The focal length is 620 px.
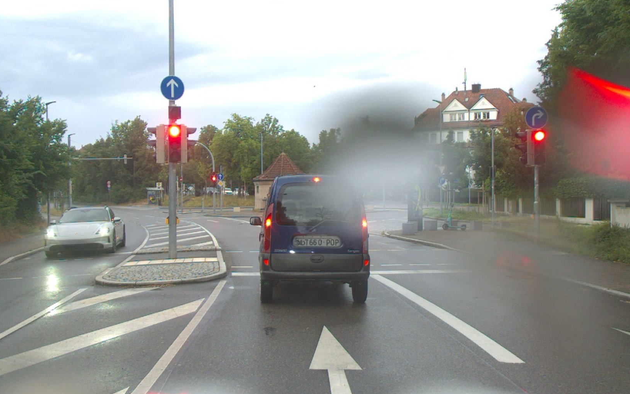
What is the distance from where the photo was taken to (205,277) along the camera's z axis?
11.4 meters

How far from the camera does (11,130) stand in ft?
81.8

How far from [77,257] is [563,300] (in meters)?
13.8

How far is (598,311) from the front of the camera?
8608mm

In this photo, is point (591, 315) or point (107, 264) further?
point (107, 264)

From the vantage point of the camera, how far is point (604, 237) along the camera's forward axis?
1671 centimetres

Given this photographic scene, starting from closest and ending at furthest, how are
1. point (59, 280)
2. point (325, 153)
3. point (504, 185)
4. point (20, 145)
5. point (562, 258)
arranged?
1. point (59, 280)
2. point (562, 258)
3. point (20, 145)
4. point (504, 185)
5. point (325, 153)

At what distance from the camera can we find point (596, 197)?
3842 centimetres

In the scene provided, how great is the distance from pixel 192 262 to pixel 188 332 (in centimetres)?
775

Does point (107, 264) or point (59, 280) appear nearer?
point (59, 280)

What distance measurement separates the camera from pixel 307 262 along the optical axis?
28.5 ft

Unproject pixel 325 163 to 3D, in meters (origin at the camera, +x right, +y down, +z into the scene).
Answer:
(1.31, -3.99, 78.64)

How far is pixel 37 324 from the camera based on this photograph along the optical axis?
8174 millimetres

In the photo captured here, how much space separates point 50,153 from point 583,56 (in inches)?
1324

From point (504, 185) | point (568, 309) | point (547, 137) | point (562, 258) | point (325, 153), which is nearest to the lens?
point (568, 309)

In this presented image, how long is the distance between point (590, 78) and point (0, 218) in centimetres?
2353

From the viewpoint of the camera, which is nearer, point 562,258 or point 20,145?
point 562,258

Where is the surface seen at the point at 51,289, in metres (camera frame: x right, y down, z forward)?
(-4.77, 1.59, 11.25)

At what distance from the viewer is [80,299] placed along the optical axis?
32.9 feet

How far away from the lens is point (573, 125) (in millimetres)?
18226

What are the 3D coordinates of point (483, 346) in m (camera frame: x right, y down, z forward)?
(1.78, 1.50, 6.55)

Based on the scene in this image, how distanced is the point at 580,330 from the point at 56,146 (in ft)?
127

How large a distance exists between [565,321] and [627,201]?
35.0ft
